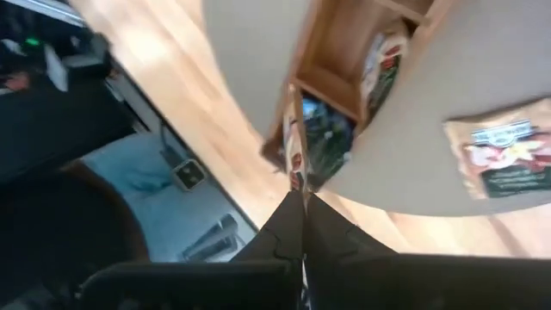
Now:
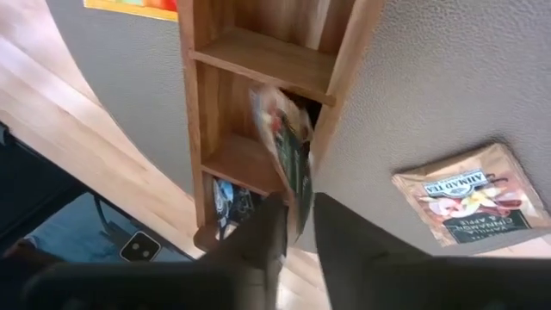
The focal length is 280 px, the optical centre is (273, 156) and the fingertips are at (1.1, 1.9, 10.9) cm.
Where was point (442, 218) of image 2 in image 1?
[480, 169]
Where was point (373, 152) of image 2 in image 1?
[436, 97]
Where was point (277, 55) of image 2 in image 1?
out of view
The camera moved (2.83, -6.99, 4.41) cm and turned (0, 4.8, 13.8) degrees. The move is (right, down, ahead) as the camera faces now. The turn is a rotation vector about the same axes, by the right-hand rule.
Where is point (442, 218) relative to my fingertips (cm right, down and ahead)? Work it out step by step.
Same point in image 1: (480, 169)
Lens distortion: small
With the camera's turn undone = (480, 169) rotated by (0, -4.8, -13.8) degrees = (443, 124)
Shift in y = 124 − 218 = -94 px
Pixels from centre = 124 − 156 = -32 px
Depth = (focal length × move down − pixels from centre × move ahead) ÷ shift = (280 × (-6.99) − (-32) × 4.41) ÷ (-94) = (-1957.2 − (-141.12)) ÷ (-94) = -1816.08 ÷ (-94) = 19.3 cm
Right of the camera ≈ 11.8 cm
Down from the camera ≈ 4.3 cm
From the fingertips = (right, down, depth) − fingertips = (11.8, 4.3, 19.3) − (1.1, 1.9, 10.9) = (10.7, 2.4, 8.4) cm
Between the fingers? no
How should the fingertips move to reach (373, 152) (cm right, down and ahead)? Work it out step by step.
Same point in image 1: (436, 97)
Lens distortion: small
With the camera's turn undone = (436, 97) rotated by (0, -4.8, -13.8) degrees = (389, 66)
Shift in y = 66 − 152 = -86 px
Pixels from centre = 66 − 156 = -90 px
Depth = (focal length × move down − pixels from centre × move ahead) ÷ shift = (280 × (-6.99) − (-90) × 4.41) ÷ (-86) = (-1957.2 − (-396.9)) ÷ (-86) = -1560.3 ÷ (-86) = 18.1 cm
Right of the camera = (x − centre x) × depth ÷ focal length = (373 − 273) × 18.1 ÷ 280 = 6.5 cm
Down from the camera = (y − centre y) × depth ÷ focal length = (152 − 156) × 18.1 ÷ 280 = -0.3 cm
From the fingertips = (right, down, depth) − fingertips = (6.5, -0.3, 18.1) − (1.1, 1.9, 10.9) = (5.4, -2.2, 7.2) cm
Between the fingers? no
